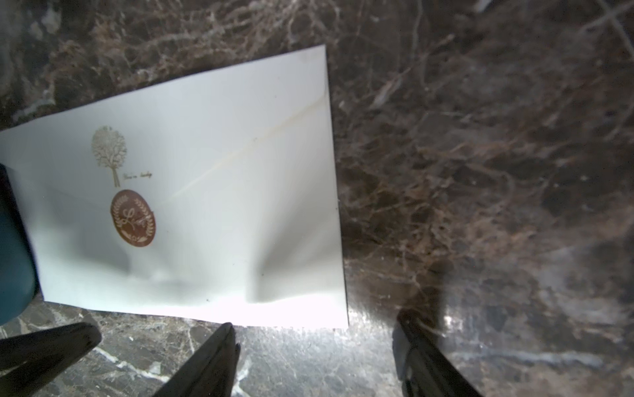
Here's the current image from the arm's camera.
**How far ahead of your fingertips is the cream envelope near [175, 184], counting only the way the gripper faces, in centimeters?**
4.2 centimeters.

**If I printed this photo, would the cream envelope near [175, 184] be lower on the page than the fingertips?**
No.

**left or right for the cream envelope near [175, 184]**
Left.

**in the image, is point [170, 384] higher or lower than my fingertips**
Lower.

